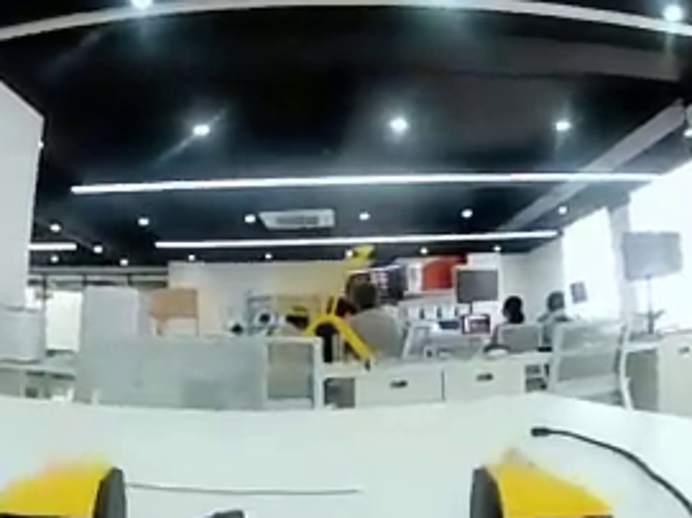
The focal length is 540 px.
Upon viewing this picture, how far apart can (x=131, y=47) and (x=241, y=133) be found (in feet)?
5.47

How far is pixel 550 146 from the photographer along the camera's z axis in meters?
5.38

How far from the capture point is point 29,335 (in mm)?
2434

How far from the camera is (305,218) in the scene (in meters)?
5.51

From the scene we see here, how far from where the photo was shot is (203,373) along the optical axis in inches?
45.21

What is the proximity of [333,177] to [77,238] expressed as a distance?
277.3 centimetres

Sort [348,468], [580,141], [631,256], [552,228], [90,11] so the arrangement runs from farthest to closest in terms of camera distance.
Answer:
[552,228], [580,141], [631,256], [90,11], [348,468]

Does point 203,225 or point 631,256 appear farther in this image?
point 203,225

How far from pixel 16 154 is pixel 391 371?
9.175ft

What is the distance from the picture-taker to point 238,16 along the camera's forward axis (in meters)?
3.06

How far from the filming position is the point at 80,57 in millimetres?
3257

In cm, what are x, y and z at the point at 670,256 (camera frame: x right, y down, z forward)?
(251.4, 3.6, 364.4)

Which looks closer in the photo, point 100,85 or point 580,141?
point 100,85

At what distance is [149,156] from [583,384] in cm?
439.0

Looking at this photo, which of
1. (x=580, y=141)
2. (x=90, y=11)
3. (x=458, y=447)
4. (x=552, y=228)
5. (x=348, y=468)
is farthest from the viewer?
(x=552, y=228)

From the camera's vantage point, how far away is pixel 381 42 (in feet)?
11.02

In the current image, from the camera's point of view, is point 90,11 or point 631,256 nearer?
point 90,11

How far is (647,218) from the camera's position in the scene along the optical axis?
627.0 cm

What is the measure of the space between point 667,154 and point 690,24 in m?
3.08

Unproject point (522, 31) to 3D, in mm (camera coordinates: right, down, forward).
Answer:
(1221, -1495, 3276)

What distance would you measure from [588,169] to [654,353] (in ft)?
12.49

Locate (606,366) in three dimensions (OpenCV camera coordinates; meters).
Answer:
(1.340, 0.569, 2.515)

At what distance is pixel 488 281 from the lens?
563.2 cm
